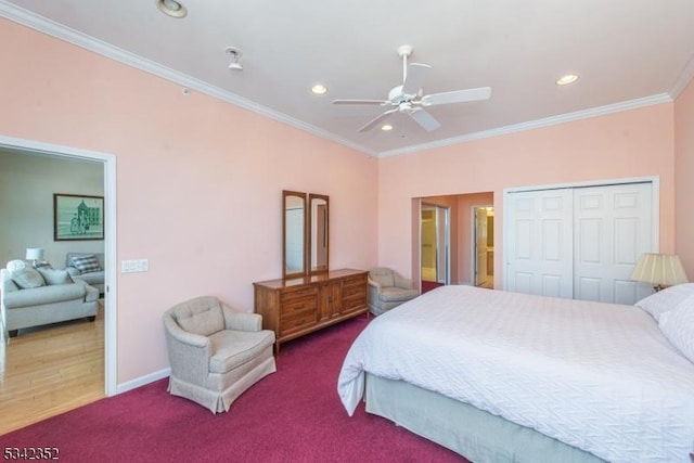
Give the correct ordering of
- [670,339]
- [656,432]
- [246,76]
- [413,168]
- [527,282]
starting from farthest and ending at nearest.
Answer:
[413,168]
[527,282]
[246,76]
[670,339]
[656,432]

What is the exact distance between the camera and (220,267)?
336 cm

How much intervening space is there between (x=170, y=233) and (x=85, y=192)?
5125 millimetres

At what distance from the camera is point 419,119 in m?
2.64

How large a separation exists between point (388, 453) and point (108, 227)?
2867 millimetres

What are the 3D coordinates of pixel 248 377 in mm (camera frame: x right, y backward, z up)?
(-887, -2672, -1324)

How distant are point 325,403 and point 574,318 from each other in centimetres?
215

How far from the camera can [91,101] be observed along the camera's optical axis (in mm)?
2488

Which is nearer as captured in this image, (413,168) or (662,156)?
(662,156)

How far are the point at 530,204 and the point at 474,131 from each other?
1.35m

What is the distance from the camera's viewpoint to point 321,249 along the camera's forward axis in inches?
178

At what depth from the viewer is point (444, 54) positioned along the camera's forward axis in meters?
2.56

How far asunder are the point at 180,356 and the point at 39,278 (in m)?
3.60

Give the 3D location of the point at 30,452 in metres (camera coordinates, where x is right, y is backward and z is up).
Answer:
(-2.06, -1.93, -1.44)

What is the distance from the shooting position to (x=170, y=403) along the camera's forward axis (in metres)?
2.49

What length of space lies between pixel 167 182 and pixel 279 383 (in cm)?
224

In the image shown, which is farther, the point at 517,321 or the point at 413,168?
the point at 413,168

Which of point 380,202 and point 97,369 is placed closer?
point 97,369

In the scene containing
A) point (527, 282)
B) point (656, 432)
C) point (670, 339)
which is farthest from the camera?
point (527, 282)

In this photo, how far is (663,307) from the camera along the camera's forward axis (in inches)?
87.7

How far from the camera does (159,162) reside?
9.42 ft

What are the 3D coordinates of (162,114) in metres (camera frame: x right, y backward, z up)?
(-1.81, -2.89, 1.14)

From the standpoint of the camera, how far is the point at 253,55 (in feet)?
8.62
